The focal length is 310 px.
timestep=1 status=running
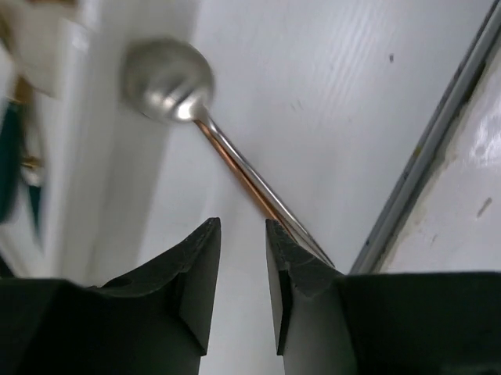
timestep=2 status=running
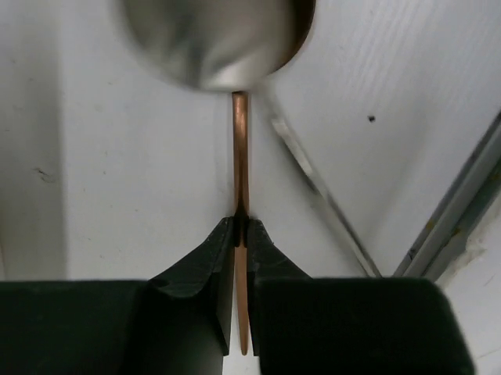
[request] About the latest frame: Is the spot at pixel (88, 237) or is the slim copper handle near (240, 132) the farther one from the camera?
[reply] the spot at pixel (88, 237)
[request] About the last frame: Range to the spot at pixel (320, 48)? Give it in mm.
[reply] approx. 111 mm
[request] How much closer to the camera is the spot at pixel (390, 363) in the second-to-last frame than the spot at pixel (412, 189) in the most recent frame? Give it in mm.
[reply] 109 mm
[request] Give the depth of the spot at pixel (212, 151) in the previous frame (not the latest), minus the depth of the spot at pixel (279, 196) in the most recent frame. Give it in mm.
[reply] 69 mm
